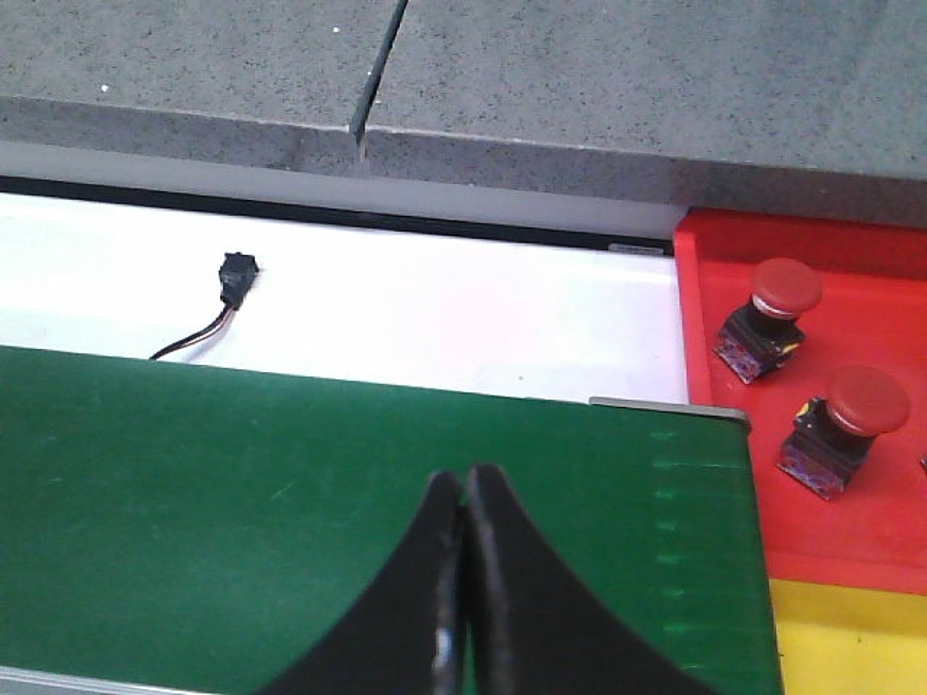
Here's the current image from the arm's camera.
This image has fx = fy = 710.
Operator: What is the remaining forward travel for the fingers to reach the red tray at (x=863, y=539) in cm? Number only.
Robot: 22.4
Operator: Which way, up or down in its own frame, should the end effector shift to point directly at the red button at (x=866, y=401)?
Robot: down
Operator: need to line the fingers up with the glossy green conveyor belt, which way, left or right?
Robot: left
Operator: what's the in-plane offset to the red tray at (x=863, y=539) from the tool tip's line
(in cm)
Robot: 21.1 to the right / 16.8 down
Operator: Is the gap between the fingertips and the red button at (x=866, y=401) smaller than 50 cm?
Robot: yep
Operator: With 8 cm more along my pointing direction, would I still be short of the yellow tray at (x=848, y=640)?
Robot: yep
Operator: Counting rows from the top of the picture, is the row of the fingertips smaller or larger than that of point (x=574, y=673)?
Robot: smaller
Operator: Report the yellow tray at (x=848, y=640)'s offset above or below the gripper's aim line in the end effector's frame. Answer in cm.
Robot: 19.6 down
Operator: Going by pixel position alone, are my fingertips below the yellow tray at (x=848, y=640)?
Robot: nope
